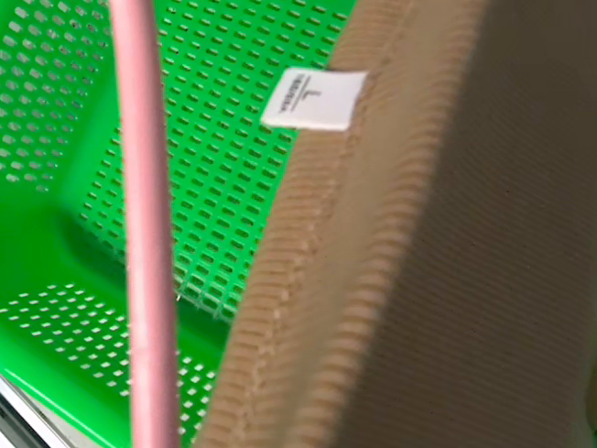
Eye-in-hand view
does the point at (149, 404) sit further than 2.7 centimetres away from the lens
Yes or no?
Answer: Yes.
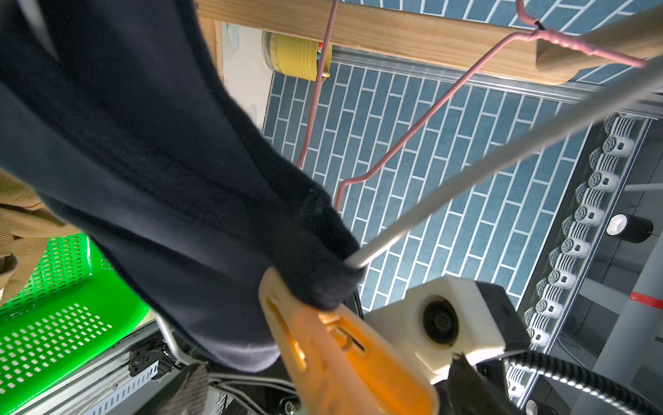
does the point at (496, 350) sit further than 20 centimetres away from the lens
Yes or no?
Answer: No.
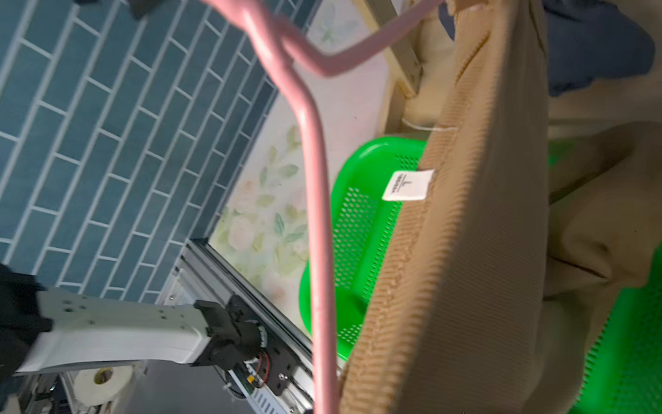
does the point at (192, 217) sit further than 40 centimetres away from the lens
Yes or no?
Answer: Yes.
